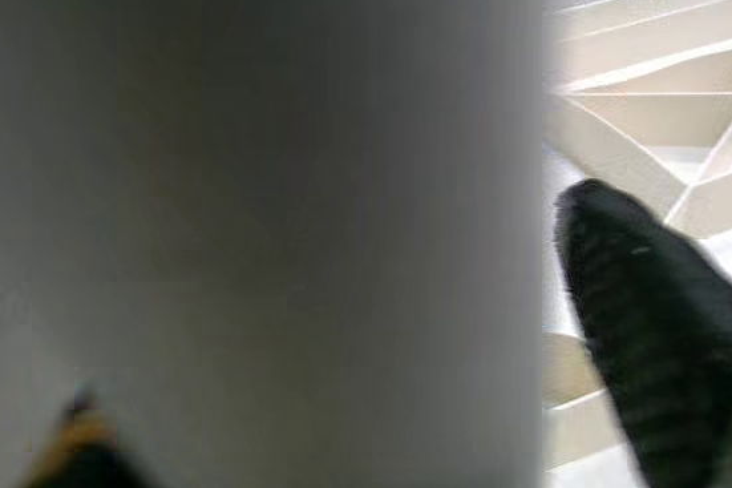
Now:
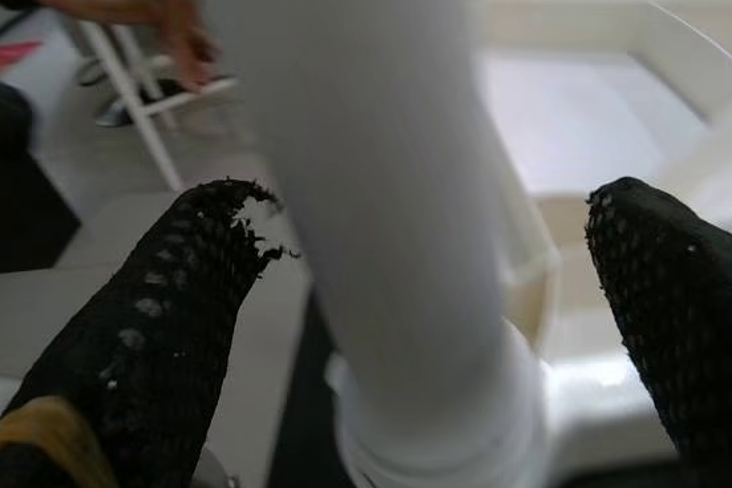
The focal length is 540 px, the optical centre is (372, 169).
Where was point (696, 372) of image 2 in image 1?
on the gripper
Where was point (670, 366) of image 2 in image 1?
on the gripper
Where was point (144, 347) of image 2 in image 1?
on the gripper
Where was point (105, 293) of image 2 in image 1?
on the gripper
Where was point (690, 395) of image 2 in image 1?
on the gripper
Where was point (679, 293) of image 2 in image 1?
on the gripper
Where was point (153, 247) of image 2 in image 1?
on the gripper
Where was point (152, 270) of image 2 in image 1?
on the gripper
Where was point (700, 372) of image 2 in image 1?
on the gripper
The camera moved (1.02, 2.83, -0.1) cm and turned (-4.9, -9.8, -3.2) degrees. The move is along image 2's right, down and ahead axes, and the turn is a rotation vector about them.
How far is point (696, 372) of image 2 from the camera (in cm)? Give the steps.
Match in image 1: it moves with the camera, so can't triangulate
Estimated depth ~ 6.8 cm
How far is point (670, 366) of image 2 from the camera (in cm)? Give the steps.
Match in image 1: it moves with the camera, so can't triangulate
Estimated depth ~ 7.4 cm
